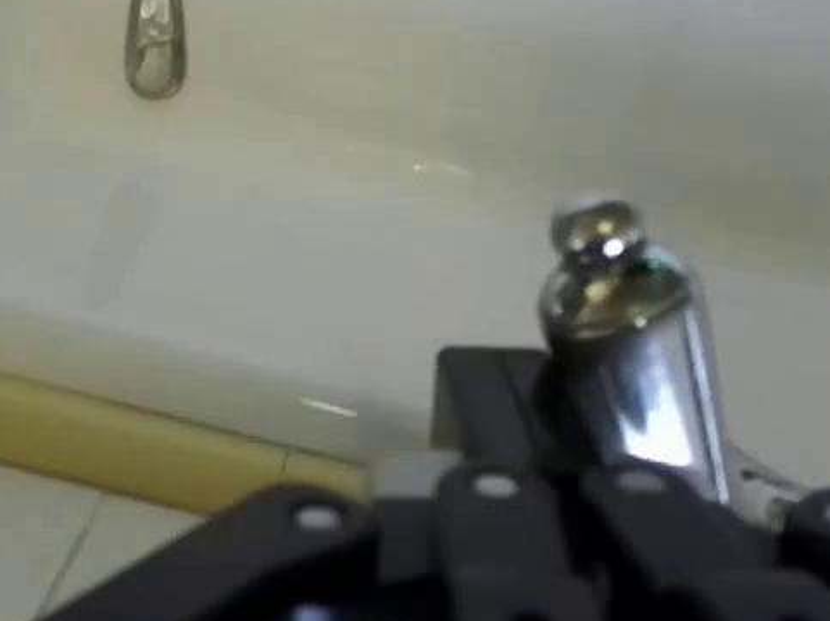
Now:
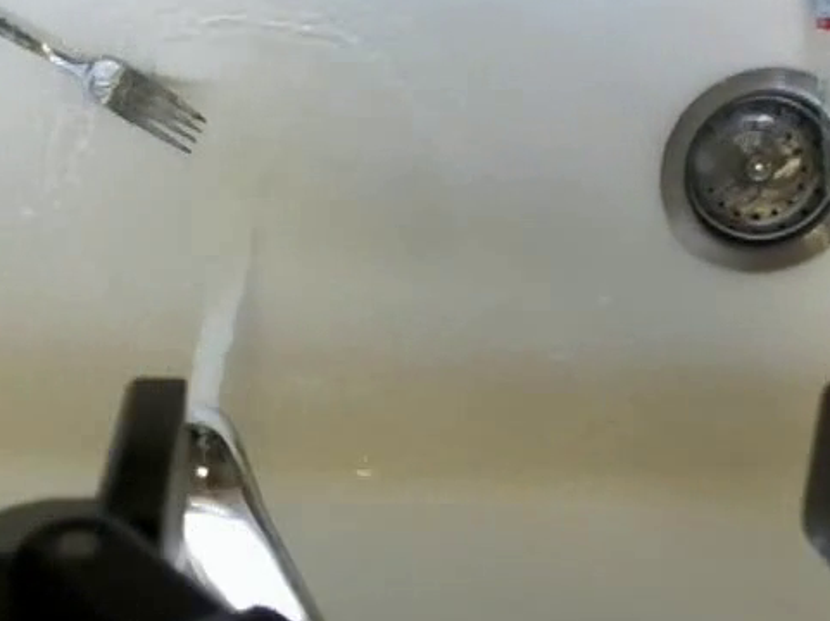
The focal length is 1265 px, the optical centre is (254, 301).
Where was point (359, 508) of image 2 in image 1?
[750, 309]
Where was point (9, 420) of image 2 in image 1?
[281, 89]
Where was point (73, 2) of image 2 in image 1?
out of view
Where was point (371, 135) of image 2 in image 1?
out of view
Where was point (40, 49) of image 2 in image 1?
out of view
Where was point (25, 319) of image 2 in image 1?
out of view
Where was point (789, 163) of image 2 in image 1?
out of view
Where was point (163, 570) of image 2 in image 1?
on the gripper
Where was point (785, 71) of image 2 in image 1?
out of view
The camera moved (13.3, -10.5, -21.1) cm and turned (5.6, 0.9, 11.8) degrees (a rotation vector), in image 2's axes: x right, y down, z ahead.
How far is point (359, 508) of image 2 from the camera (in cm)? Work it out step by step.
In image 1: (750, 309)
Lens distortion: small
With the camera's turn undone = (750, 309) rotated by (-5.6, -0.9, -11.8) degrees = (732, 332)
Shift in x = 732 - 359 = 373 px
Pixels from centre = 732 - 254 = 478 px
Depth = (focal length * move right - pixels from centre * move ahead) / shift = (1265 * 13.3 - 478 * (-21.1)) / 373 = (16824.5 - (-10085.8)) / 373 = 26910.3 / 373 = 72.1 cm
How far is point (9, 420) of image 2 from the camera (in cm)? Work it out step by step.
In image 1: (281, 89)
Lens distortion: small
With the camera's turn undone = (281, 89) rotated by (-5.6, -0.9, -11.8) degrees = (230, 215)
Shift in x = 230 - 9 = 221 px
Pixels from centre = 230 - 254 = -24 px
Depth = (focal length * move right - pixels from centre * move ahead) / shift = (1265 * 13.3 - (-24) * (-21.1)) / 221 = (16824.5 - 506.4) / 221 = 16318.1 / 221 = 73.8 cm
